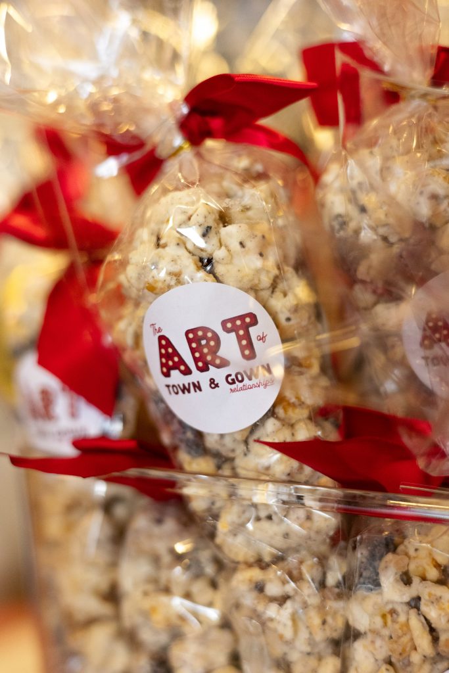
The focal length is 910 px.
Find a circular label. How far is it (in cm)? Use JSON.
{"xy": [213, 355], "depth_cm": 30.0}
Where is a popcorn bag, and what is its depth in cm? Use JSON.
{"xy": [220, 290], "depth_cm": 29.6}
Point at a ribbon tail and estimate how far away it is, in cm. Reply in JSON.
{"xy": [103, 471], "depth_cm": 32.9}
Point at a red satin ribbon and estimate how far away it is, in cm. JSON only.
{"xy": [223, 120], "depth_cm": 33.3}
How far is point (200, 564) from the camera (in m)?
0.333
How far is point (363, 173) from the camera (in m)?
0.311
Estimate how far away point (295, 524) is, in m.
0.310
